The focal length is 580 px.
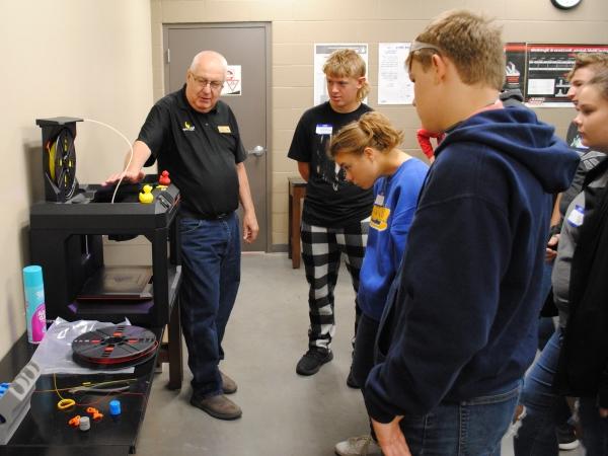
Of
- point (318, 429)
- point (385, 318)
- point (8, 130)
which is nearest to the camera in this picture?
point (385, 318)

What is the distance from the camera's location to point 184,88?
2.48 metres

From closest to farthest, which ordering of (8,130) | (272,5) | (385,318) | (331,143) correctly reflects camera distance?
1. (385,318)
2. (8,130)
3. (331,143)
4. (272,5)

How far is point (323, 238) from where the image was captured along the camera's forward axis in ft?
9.16

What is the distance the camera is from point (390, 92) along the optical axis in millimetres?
4980

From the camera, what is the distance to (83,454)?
43.5 inches

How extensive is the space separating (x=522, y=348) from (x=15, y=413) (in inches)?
39.2

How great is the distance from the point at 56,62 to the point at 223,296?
119 cm

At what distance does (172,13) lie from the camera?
475 cm

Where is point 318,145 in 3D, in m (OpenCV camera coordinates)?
(0.07, -0.41, 2.85)

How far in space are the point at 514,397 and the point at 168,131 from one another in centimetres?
175

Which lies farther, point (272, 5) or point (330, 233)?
point (272, 5)

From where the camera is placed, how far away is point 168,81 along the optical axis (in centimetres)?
487

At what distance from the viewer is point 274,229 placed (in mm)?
5184

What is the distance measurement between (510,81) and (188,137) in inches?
137

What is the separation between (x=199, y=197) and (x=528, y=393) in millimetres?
1425

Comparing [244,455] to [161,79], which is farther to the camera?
[161,79]

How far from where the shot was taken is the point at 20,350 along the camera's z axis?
5.24 ft

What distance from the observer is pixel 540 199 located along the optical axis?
39.6 inches

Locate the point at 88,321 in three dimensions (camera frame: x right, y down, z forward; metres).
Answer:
(-0.61, 0.27, 1.65)

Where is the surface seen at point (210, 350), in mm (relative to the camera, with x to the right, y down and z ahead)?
(-401, 523, 2488)

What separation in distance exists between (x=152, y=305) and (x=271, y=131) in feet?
11.2

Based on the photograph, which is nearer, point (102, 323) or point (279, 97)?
point (102, 323)
